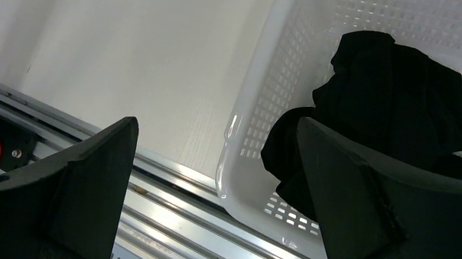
The black garment at column 389, row 101 is positioned to the gripper's right.
Seen from the wrist camera, the white basket at column 278, row 52 is offset from the fingertips by 5.9 cm to the right.
The fingertips would come level with the white basket at column 278, row 52 after a forward move of 13.2 cm.
In the gripper's forward direction, the gap from the tips to the black garment at column 389, row 101 measures 5.9 cm.
